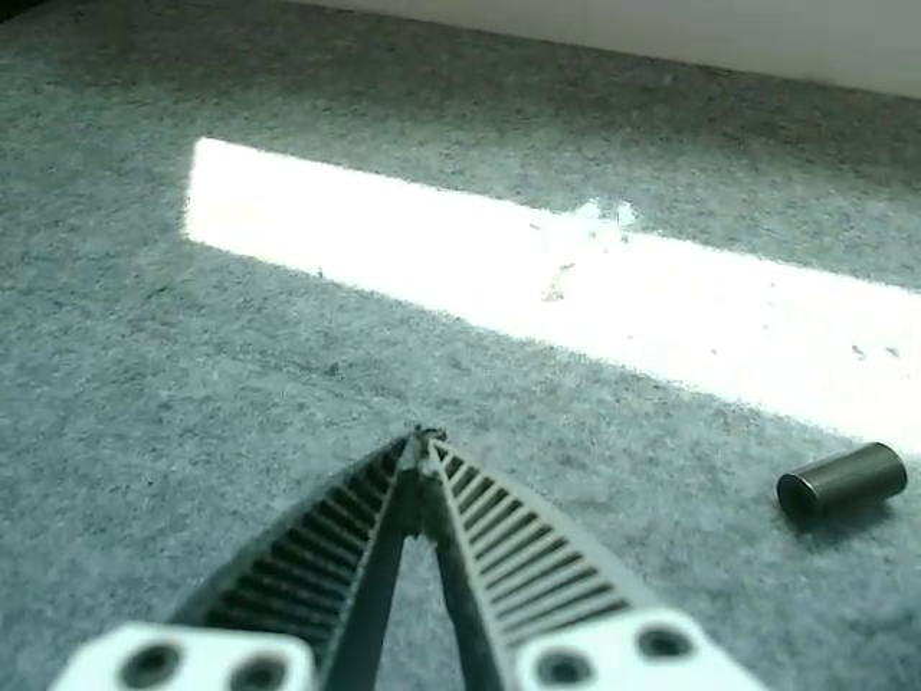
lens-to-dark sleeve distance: 7.8 in
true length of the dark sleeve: 1.5 in
